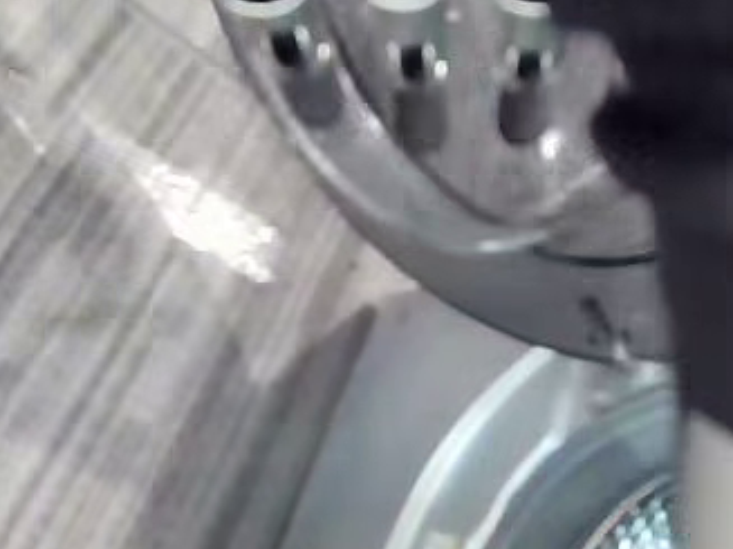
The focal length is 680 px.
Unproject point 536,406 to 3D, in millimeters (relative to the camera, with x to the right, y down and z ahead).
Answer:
(120, 93, 461)

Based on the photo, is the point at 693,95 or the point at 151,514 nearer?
the point at 693,95

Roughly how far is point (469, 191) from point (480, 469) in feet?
1.055

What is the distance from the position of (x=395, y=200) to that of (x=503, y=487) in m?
0.312

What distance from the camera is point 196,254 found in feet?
2.160

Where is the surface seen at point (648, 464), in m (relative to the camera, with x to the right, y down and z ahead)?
(0.181, 0.122, 0.412)

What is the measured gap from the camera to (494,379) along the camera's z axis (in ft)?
1.618

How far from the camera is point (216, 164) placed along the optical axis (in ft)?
2.236

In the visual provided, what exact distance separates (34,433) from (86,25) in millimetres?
350

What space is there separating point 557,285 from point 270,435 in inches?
14.78

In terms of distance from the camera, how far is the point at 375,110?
161 mm

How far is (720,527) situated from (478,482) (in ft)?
1.373

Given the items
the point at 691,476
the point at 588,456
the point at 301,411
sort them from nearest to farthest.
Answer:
the point at 691,476 → the point at 588,456 → the point at 301,411

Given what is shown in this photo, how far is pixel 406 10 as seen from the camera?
0.124 meters

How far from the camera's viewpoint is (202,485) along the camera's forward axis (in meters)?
0.634

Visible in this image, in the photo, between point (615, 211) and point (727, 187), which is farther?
point (615, 211)

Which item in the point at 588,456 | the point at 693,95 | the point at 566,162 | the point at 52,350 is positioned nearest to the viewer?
the point at 693,95

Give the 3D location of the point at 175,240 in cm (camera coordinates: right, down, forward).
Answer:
(-17.2, -3.1, 65.1)

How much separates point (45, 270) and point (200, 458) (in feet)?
0.680

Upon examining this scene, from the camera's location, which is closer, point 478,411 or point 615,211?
point 615,211

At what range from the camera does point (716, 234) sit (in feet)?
0.186

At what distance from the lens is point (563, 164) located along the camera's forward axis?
18.6 centimetres

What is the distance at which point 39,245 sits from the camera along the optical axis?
590mm
